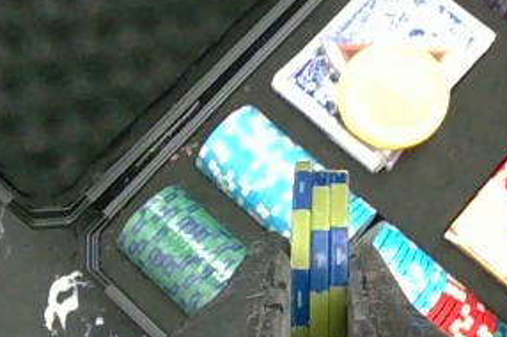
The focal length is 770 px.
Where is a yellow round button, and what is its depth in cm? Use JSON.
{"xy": [390, 89], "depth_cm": 34.8}
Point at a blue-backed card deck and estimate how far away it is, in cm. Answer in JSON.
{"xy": [399, 9], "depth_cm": 37.2}
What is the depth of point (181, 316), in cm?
33.8
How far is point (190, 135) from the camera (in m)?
0.360
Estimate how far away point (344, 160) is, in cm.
35.5
